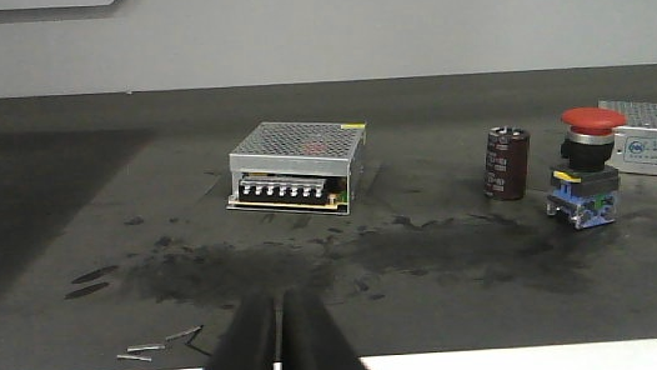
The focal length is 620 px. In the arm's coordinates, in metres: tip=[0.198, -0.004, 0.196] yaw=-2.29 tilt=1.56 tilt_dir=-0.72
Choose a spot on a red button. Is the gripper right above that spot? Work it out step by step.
Red button: pixel (588, 120)
Going straight down, the gripper lands: below the image
Gap right in the image ~ 0.203 m
Gap up in the image ~ 0.284 m
Image right, in the arm's axes = (cos(yaw), sin(yaw)) = (cos(-2.29), sin(-2.29)) = (-0.659, -0.752)
Image up, in the arm's axes = (-sin(yaw), cos(yaw)) = (0.752, -0.659)
Move = gap right * image right + gap up * image up = 0.203 * (-0.659, -0.752) + 0.284 * (0.752, -0.659) = (0.080, -0.340) m
Goal = tip + move = (0.198, -0.004) + (0.080, -0.340) = (0.278, -0.344) m
Distance to move = sqrt(0.080**2 + (-0.340)**2) = 0.349 m
Lined up (within 0.02 m)? 0.349 >= 0.02, so no
